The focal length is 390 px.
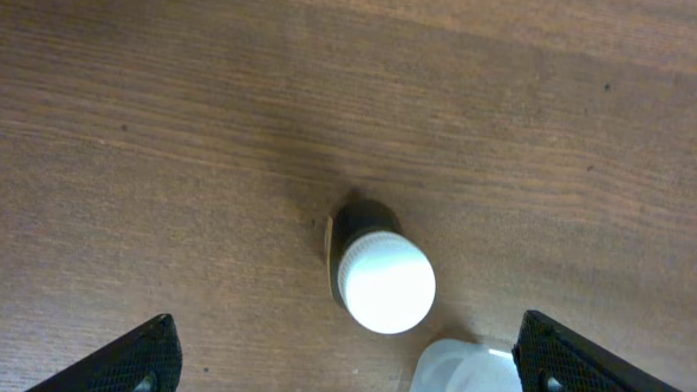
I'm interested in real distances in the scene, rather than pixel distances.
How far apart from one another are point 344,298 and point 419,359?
0.460 ft

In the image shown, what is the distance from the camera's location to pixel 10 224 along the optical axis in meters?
0.217

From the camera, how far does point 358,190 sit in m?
0.232

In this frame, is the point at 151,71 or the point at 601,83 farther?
the point at 601,83

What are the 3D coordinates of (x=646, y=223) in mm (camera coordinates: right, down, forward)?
(196, 18, 248)

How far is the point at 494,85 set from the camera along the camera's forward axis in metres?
0.240

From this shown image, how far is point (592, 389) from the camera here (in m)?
0.066

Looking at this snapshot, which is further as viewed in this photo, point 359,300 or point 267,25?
point 267,25

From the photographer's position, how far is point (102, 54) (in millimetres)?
221

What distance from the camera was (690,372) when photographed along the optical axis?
25.0 centimetres

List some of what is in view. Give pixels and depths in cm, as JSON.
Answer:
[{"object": "white cap", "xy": [385, 281], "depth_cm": 11.9}]

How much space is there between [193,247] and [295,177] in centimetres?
7.2

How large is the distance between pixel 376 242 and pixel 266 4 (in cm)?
17.7

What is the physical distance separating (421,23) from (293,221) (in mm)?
145

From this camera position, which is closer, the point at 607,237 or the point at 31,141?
the point at 31,141

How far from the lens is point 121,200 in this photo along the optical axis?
0.222m

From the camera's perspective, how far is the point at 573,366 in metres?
0.072

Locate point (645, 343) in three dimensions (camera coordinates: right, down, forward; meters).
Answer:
(0.196, 0.097, 0.248)
